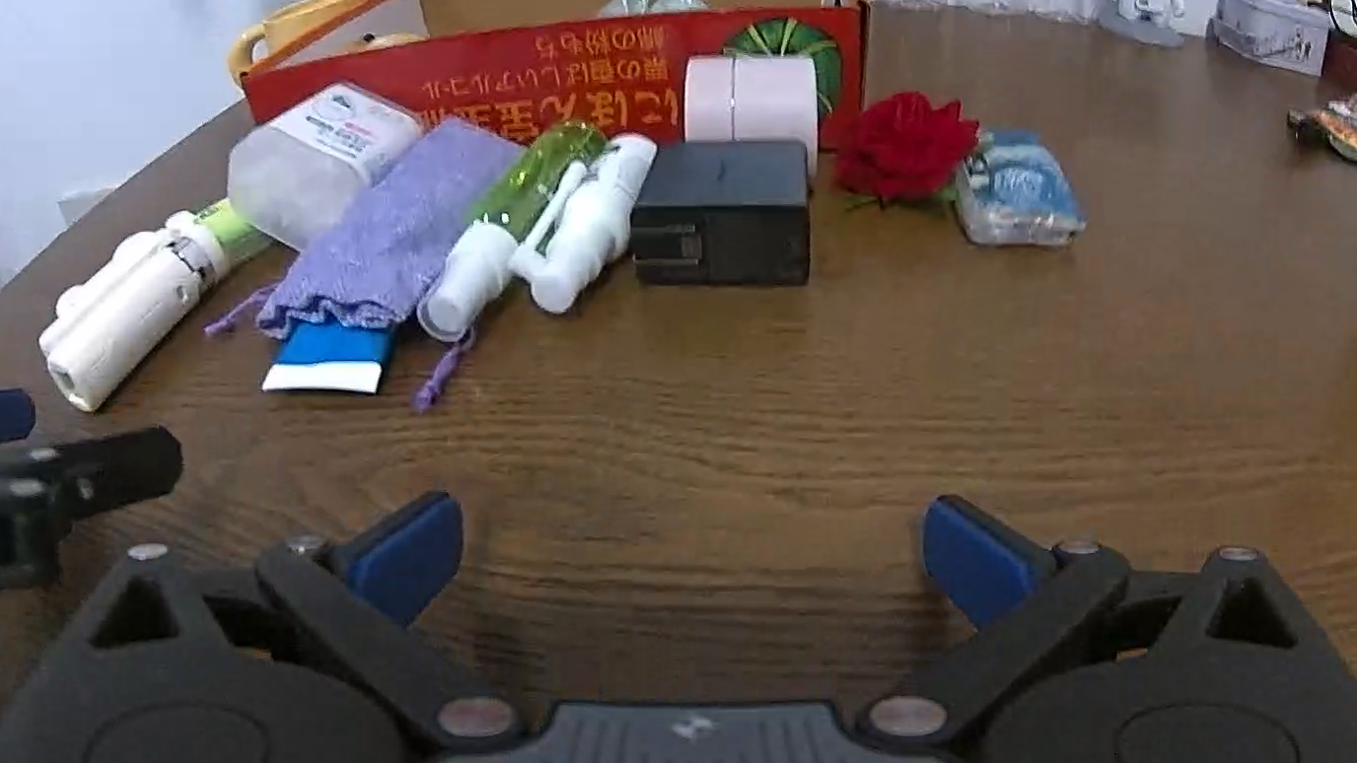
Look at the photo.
(1) Find a black charger. Give the pixel, then the depth in cm. Answer "skip" if you can't see it.
Solution: (x=724, y=213), 22.9 centimeters
(2) At which pixel can you see the purple drawstring pouch, and how far away, in cm? Answer "skip" if you can't see it.
Solution: (x=398, y=232), 24.2 centimeters
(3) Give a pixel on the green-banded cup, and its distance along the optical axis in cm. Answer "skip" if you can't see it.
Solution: skip
(4) Check whether the camera can see a white bottle. (yes/no)
Solution: Yes
